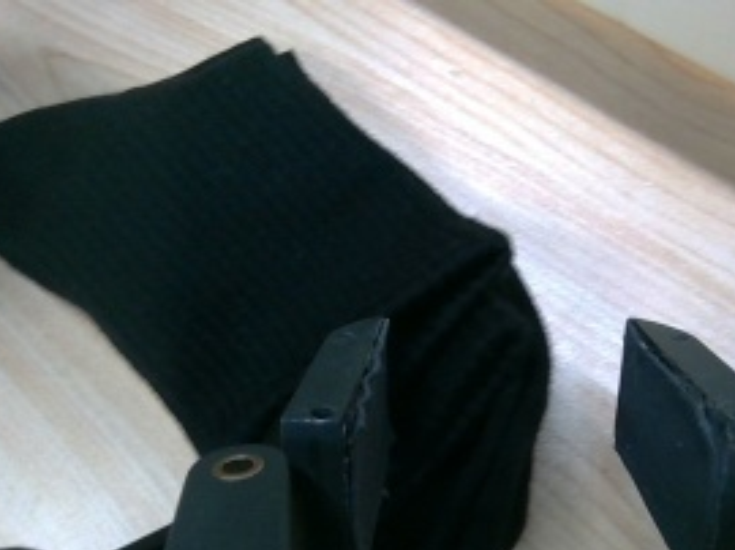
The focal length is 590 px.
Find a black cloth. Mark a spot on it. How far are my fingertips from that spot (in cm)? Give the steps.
Where the fingertips would meet: pixel (500, 360), depth ≈ 11.2 cm
Black cloth: pixel (191, 197), depth ≈ 13.6 cm
Forward = object depth - fingertip depth = 13.6 - 11.2 = 2.4 cm
Right of the fingertips ≈ -6.9 cm
Down from the fingertips ≈ -3.6 cm
Distance = sqrt(forward^2 + right^2 + down^2) = sqrt(2.4^2 + (-6.9)^2 + (-3.6)^2) = 8.1 cm
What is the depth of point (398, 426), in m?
0.111
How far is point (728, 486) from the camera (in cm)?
7.0
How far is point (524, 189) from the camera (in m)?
0.148
